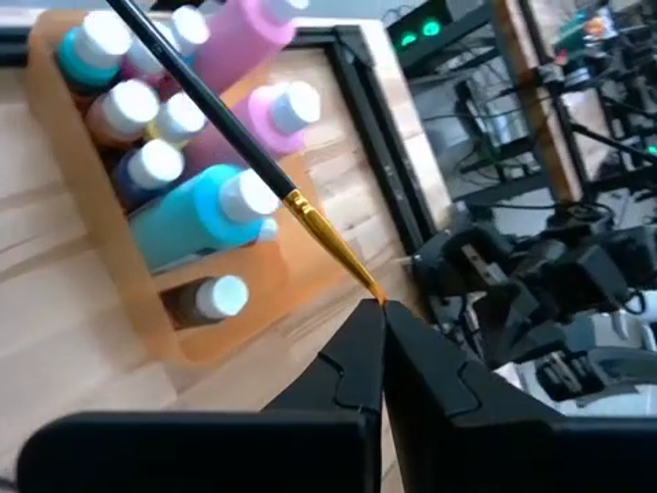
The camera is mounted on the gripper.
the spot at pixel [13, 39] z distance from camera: 31 cm
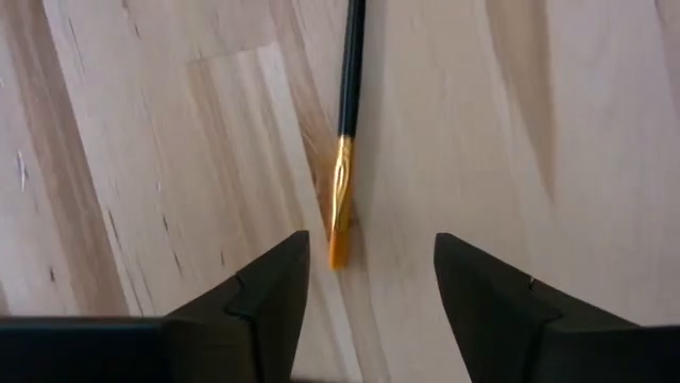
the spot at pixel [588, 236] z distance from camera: 16 cm
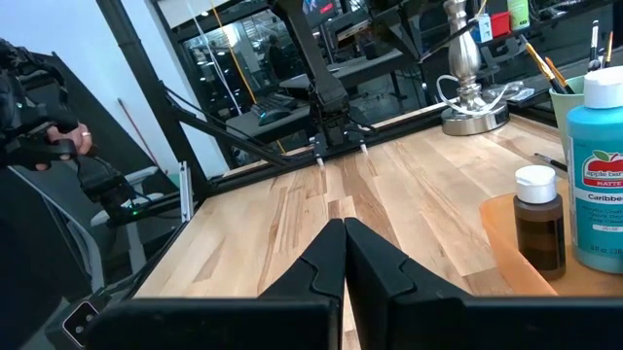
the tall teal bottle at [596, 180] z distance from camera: 23 cm
